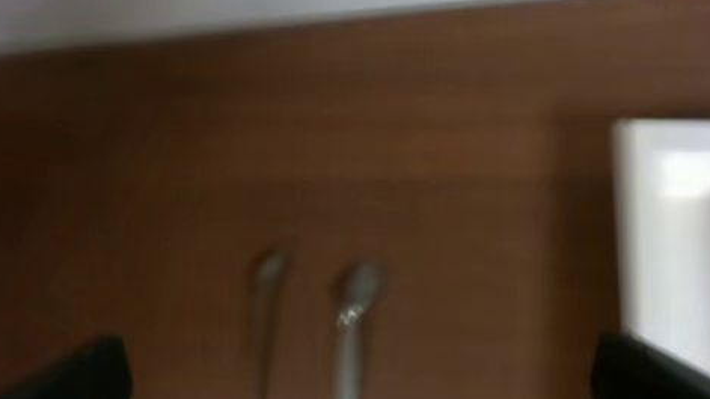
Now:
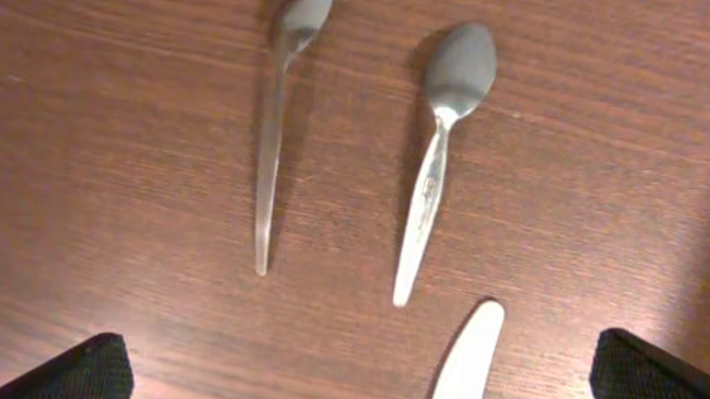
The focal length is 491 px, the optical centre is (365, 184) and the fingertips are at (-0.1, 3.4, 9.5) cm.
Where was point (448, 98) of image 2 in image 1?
[353, 305]
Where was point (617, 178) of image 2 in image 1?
[473, 345]
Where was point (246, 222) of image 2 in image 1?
out of view
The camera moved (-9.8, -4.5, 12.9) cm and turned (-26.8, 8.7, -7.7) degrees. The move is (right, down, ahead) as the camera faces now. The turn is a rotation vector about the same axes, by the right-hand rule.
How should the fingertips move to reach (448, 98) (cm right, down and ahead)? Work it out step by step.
In image 1: (353, 305)
Lens distortion: small
Without the rotation = (353, 305) rotated by (26.8, -8.7, 7.7) degrees = (276, 63)
Parallax in x = 276 - 448 = -172 px
Pixels from centre = 276 - 365 = -89 px
Depth = (focal length × move right - pixels from centre × move ahead) / parallax = (491 × (-9.8) - (-89) × 12.9) / (-172) = (-4811.8 - (-1148.1)) / (-172) = -3663.7 / (-172) = 21.3 cm
Right of the camera = (x - centre x) × depth / focal length = (448 - 365) × 21.3 / 491 = 3.6 cm
Down from the camera = (y - centre y) × depth / focal length = (98 - 184) × 21.3 / 491 = -3.7 cm
Offset = (right, down, depth) - fingertips = (3.6, -3.7, 21.3) - (-0.1, 3.4, 9.5) = (3.7, -7.1, 11.8) cm
If I closed now, would that point be between the fingertips? no
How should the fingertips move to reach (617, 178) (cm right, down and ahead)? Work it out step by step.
In image 1: (473, 345)
Lens distortion: small
Without the rotation = (473, 345) rotated by (26.8, -8.7, 7.7) degrees = (387, 116)
Parallax in x = 387 - 617 = -230 px
Pixels from centre = 387 - 365 = 22 px
Depth = (focal length × move right - pixels from centre × move ahead) / parallax = (491 × (-9.8) - 22 × 12.9) / (-230) = (-4811.8 - 283.8) / (-230) = -5095.6 / (-230) = 22.2 cm
Right of the camera = (x - centre x) × depth / focal length = (617 - 365) × 22.2 / 491 = 11.4 cm
Down from the camera = (y - centre y) × depth / focal length = (178 - 184) × 22.2 / 491 = -0.3 cm
Offset = (right, down, depth) - fingertips = (11.4, -0.3, 22.2) - (-0.1, 3.4, 9.5) = (11.5, -3.7, 12.7) cm
If I closed now, would that point be between the fingertips? no
